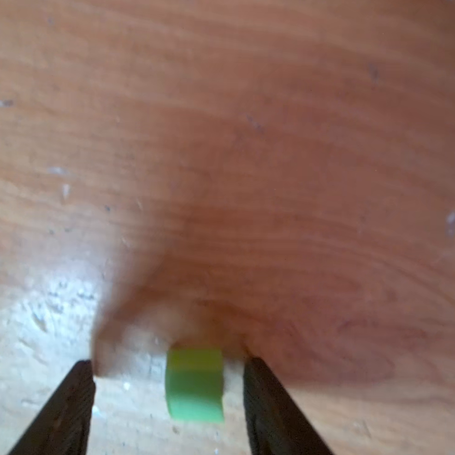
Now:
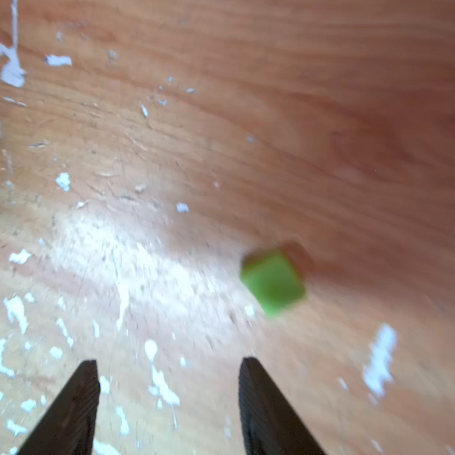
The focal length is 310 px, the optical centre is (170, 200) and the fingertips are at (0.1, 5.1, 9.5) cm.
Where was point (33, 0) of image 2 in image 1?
out of view
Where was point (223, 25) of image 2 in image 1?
[115, 235]
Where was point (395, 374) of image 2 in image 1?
out of view
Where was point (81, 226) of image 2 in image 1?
out of view
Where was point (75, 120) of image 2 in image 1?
out of view
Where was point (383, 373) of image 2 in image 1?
out of view
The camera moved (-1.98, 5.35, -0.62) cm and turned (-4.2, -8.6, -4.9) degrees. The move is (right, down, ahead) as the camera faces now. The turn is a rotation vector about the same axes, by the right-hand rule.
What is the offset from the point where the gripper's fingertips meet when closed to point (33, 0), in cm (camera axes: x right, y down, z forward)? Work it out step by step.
Match in image 1: out of view, so can't triangulate
Depth ≈ 11.1 cm
Right of the camera ≈ -4.9 cm
Down from the camera ≈ -6.7 cm
From the fingertips = (right, down, depth) - fingertips = (-4.9, -6.7, 11.1) - (0.1, 5.1, 9.5) = (-5.0, -11.8, 1.6) cm
If I closed now, would that point be between the fingertips? no
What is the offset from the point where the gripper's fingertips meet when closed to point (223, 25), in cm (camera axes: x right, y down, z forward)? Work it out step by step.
Match in image 1: (115, 235)
Lens distortion: small
Without the rotation = (115, 235) rotated by (4.2, 8.6, 4.9) degrees = (160, 209)
Disparity in y = 209 - 25 = 184 px
Pixels from centre = 209 - 200 = 9 px
Depth = (focal length × move down - pixels from centre × move ahead) / disparity = (310 × 5.35 - 9 × (-0.62)) / 184 = (1658.5 - (-5.58)) / 184 = 1664.08 / 184 = 9.0 cm
Right of the camera ≈ 1.6 cm
Down from the camera ≈ -4.8 cm
From the fingertips = (right, down, depth) - fingertips = (1.6, -4.8, 9.0) - (0.1, 5.1, 9.5) = (1.5, -9.9, -0.5) cm
If I closed now, would that point be between the fingertips? no
